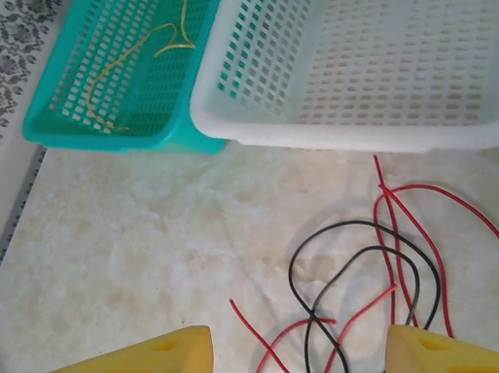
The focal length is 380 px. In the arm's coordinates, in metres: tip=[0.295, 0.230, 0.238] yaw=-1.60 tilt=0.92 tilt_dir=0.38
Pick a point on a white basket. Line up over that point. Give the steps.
White basket: pixel (411, 57)
Where the gripper would land: (440, 344)
Offset right in the image ≈ 0.011 m, after correcting for the viewing angle (in raw pixels, the point is left of the landing spot)
Offset up in the image ≈ 0.249 m
Image right, in the arm's axes = (cos(yaw), sin(yaw)) = (cos(-1.60), sin(-1.60)) = (-0.029, -1.000)
Image up, in the arm's axes = (-sin(yaw), cos(yaw)) = (1.000, -0.029)
Move = offset right * image right + offset up * image up = 0.011 * (-0.029, -1.000) + 0.249 * (1.000, -0.029) = (0.249, -0.018) m
New position = tip + move = (0.295, 0.230) + (0.249, -0.018) = (0.544, 0.212) m
Distance to move = sqrt(0.249^2 + (-0.018)^2) = 0.250 m
Lined up before the move (within 0.02 m)? 0.250 >= 0.02, so no
